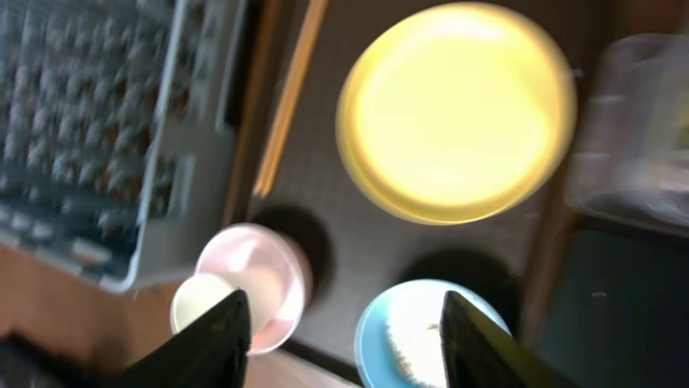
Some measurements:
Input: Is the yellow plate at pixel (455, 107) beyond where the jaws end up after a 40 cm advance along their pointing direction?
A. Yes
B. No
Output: B
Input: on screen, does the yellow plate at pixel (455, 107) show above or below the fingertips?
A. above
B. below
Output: A
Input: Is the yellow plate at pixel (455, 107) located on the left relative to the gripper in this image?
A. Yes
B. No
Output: B
